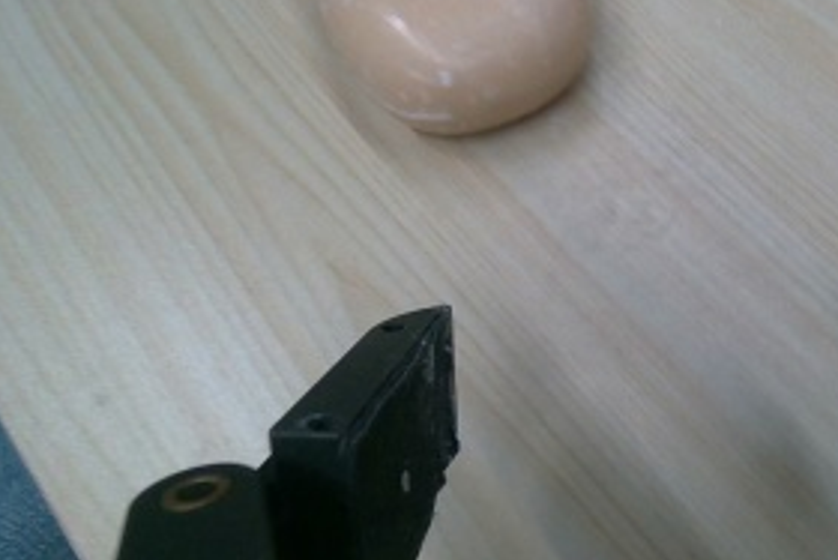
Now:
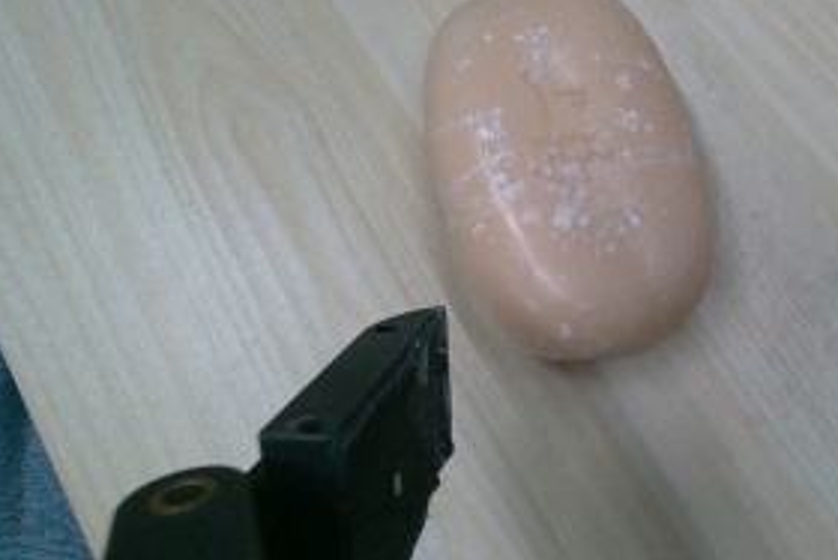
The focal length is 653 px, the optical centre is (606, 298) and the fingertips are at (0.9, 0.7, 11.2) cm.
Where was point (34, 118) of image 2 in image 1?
out of view
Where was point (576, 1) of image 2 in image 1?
out of view
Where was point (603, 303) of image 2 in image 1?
[477, 41]
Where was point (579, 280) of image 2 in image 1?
[450, 21]
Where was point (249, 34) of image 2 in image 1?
out of view
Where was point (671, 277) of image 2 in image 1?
[544, 12]
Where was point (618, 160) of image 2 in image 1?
out of view
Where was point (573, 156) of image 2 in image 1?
out of view
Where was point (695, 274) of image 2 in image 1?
[571, 13]
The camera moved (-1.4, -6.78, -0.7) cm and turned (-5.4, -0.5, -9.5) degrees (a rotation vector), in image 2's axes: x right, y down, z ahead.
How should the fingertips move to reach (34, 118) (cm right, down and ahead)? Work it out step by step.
Same point in image 1: out of view, so can't triangulate
Estimated depth ≈ 16.3 cm
Right of the camera ≈ -14.4 cm
Down from the camera ≈ -4.6 cm
From the fingertips = (right, down, depth) - fingertips = (-14.4, -4.6, 16.3) - (0.9, 0.7, 11.2) = (-15.3, -5.3, 5.1) cm
Between the fingers? no
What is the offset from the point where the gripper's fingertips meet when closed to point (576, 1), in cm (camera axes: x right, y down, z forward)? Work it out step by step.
Same point in image 1: out of view, so can't triangulate
Estimated depth ≈ 14.9 cm
Right of the camera = (x - centre x) × depth / focal length = (576 - 606) × 14.9 / 653 = -0.7 cm
Down from the camera = (y - centre y) × depth / focal length = (1 - 298) × 14.9 / 653 = -6.8 cm
From the fingertips = (right, down, depth) - fingertips = (-0.7, -6.8, 14.9) - (0.9, 0.7, 11.2) = (-1.6, -7.5, 3.7) cm
Between the fingers? no
